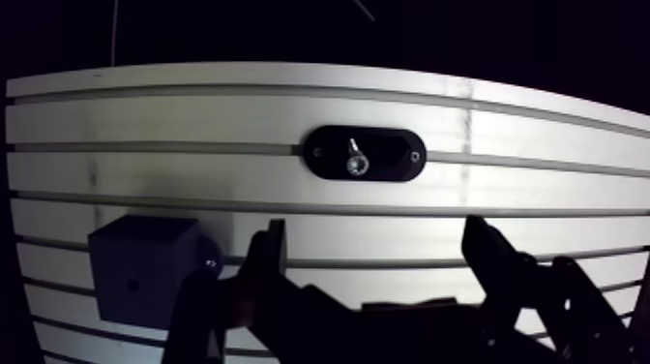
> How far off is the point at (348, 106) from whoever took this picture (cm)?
Roughly 30.7 cm
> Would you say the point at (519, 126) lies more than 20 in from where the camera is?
No
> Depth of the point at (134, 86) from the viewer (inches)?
Roughly 11.7 in
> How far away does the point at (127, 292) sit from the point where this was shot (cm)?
Roughly 25.3 cm
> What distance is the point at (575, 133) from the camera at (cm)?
Roughly 31.6 cm
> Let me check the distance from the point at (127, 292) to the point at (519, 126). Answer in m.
Roughly 0.375 m
